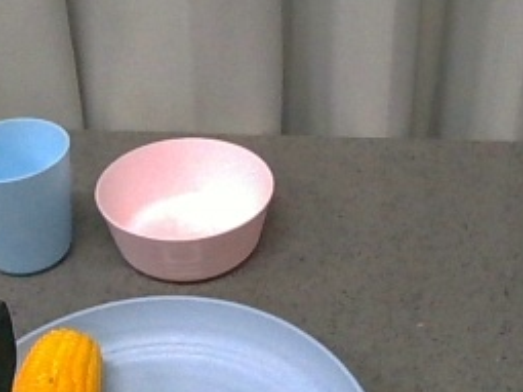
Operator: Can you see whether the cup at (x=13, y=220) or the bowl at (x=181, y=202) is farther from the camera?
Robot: The bowl.
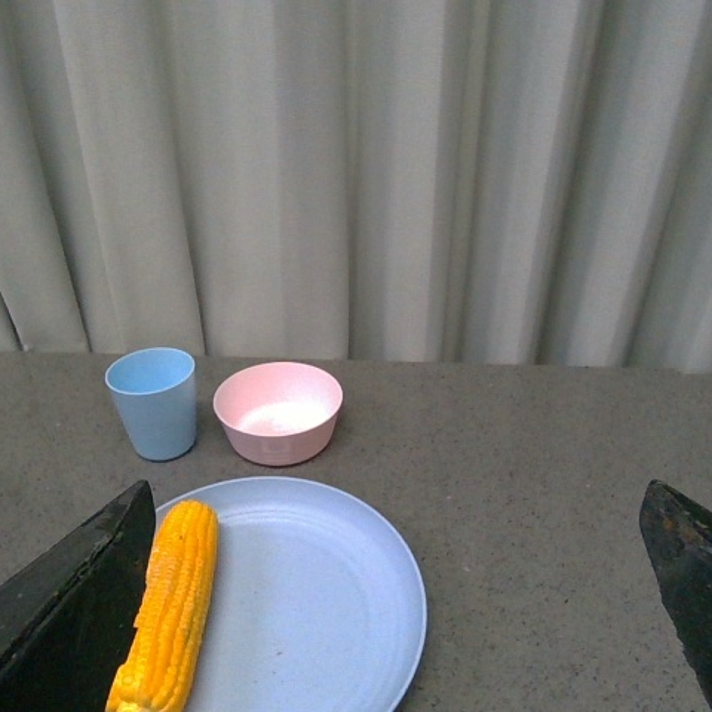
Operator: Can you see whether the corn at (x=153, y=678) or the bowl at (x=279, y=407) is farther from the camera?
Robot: The bowl.
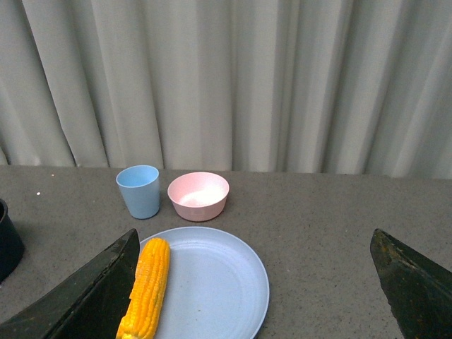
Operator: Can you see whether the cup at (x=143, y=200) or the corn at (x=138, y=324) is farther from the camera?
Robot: The cup.
